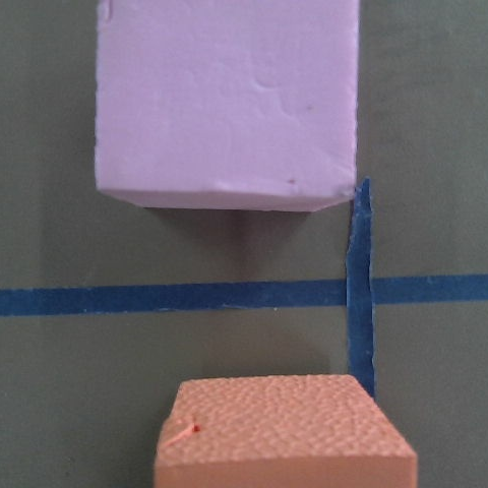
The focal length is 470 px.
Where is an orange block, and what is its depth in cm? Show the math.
Location: (266, 431)
Edges: (162, 431), (397, 431)
Size in the image = 397 - 162 = 235 px
Real size ~ 5.9 cm
Depth = focal length * real size / size in the image = 470 * 5.9 / 235 = 11.8 cm
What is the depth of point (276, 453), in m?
0.108
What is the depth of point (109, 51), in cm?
11.1
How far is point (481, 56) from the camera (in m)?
0.173
